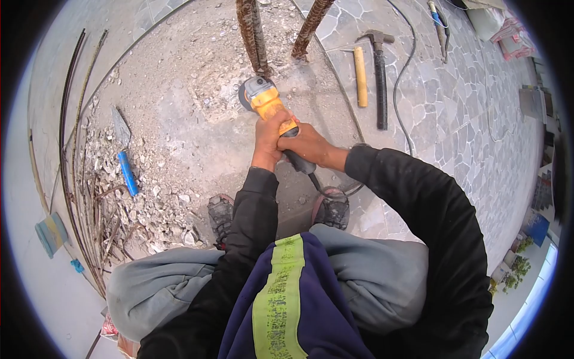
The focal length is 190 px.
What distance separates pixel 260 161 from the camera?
375 millimetres

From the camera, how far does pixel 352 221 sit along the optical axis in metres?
0.56

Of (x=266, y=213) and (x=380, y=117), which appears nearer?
(x=266, y=213)

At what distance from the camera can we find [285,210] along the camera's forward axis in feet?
1.86

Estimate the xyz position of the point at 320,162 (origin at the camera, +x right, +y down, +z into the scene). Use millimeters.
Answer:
(70, -36, 362)

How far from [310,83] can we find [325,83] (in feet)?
0.14

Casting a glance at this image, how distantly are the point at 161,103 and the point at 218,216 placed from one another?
0.40 metres

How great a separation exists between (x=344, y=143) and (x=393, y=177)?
0.863 feet

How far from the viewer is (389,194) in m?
0.28

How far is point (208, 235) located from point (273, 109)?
46.8 cm

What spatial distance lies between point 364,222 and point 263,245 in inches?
15.06

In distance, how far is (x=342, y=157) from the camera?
1.109 ft

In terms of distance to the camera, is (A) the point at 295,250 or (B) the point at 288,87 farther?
(B) the point at 288,87

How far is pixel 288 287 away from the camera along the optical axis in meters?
0.17

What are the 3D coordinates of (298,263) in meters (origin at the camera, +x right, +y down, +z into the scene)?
(0.017, 0.115, 0.236)

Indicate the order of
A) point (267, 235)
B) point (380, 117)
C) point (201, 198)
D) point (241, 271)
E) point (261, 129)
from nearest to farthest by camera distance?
1. point (241, 271)
2. point (267, 235)
3. point (261, 129)
4. point (380, 117)
5. point (201, 198)

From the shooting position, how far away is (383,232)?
589 millimetres

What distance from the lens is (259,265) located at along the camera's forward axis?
23.9cm

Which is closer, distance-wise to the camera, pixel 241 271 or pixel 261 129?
pixel 241 271

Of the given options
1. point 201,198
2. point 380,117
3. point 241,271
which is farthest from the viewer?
point 201,198

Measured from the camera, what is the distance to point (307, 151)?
0.36 meters

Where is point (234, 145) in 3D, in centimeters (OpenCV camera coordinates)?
(-14.3, -9.8, 49.7)

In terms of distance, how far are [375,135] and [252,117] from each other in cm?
35.0
